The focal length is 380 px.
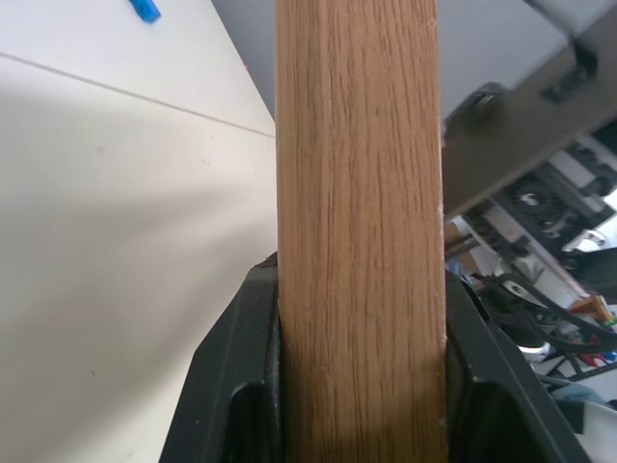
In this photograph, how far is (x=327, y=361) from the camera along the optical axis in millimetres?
64

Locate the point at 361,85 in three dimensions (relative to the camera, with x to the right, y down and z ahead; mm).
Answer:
(9, -26, 68)

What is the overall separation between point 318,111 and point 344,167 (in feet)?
0.037

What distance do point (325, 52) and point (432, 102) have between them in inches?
0.84

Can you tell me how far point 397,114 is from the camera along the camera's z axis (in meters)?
0.067

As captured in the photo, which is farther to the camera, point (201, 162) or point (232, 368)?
point (201, 162)

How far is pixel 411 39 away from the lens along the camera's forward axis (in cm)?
6.9

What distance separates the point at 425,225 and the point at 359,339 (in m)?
0.022

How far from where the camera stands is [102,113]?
0.273 meters

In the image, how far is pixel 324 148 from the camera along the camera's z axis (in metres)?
0.067

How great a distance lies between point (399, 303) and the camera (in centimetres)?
6.4

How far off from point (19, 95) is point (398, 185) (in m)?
0.245

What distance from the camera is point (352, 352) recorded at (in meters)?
0.063

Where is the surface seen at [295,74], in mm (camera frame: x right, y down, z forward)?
(-2, -29, 69)

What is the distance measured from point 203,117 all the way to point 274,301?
393 mm

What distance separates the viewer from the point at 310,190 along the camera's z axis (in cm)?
6.7

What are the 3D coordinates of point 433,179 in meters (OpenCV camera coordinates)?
(0.022, -0.009, 0.067)

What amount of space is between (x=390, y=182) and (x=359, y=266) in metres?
0.016

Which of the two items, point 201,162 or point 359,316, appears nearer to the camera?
point 359,316

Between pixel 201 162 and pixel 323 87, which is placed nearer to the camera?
pixel 323 87

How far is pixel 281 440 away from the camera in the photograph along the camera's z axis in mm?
64
